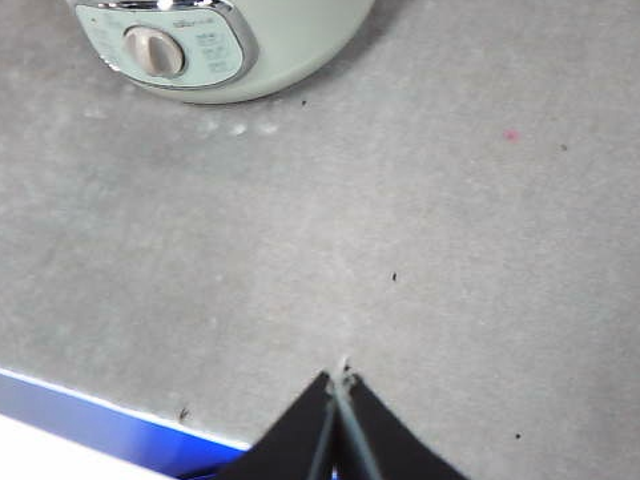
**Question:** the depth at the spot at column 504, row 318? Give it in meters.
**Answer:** 0.366m from the camera.

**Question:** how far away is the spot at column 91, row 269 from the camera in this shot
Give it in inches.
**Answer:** Around 17.4in.

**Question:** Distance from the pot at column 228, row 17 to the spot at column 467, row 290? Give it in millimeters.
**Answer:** Around 227mm, point to point.

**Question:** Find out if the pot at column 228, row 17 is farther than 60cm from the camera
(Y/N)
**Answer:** N

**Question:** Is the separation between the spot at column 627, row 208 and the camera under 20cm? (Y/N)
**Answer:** N

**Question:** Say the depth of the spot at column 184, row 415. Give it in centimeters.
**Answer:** Looks like 38.1cm.

